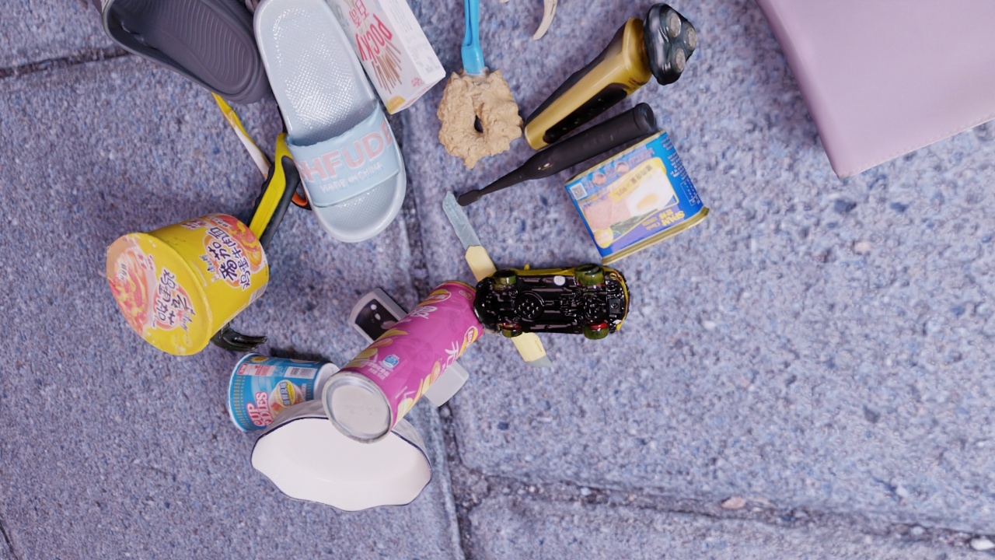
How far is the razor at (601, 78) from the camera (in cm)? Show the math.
Edges: (524, 130), (696, 32)
Actual size across the view ≈ 16.7 cm
Size in pixels = sqrt((696 - 524)^2 + (130 - 32)^2) = 198 px
Focal length ≈ 710 px
Depth = focal length * actual size / size in pixels = 710 * 16.7 / 198 = 59.9 cm
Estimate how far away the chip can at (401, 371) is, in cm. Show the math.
Edges: (329, 419), (474, 295)
Actual size across the view ≈ 18.3 cm
Size in pixels = sqrt((474 - 329)^2 + (419 - 295)^2) = 191 px
Depth = focal length * actual size / size in pixels = 710 * 18.3 / 191 = 68.0 cm
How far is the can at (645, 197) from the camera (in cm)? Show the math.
Edges: (584, 224), (687, 173)
Actual size across the view ≈ 10.1 cm
Size in pixels = sqrt((687 - 584)^2 + (224 - 173)^2) = 115 px
Depth = focal length * actual size / size in pixels = 710 * 10.1 / 115 = 62.4 cm
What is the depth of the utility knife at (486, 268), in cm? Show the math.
Edges: (443, 199), (542, 366)
Actual size across the view ≈ 20.0 cm
Size in pixels = sqrt((542 - 443)^2 + (366 - 199)^2) = 194 px
Depth = focal length * actual size / size in pixels = 710 * 20.0 / 194 = 73.2 cm
